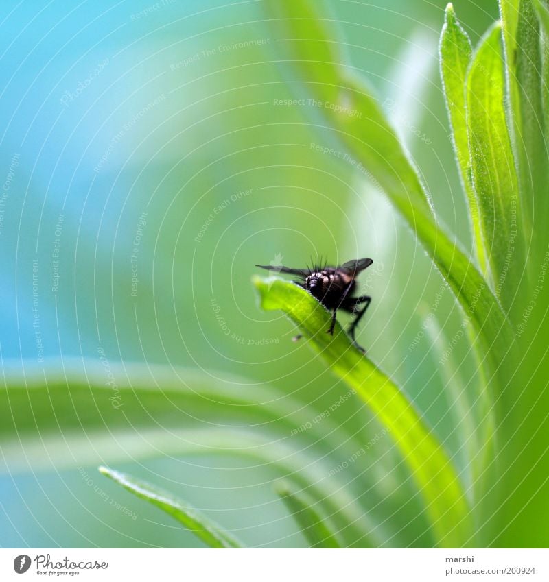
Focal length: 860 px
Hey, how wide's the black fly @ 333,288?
1.2 cm
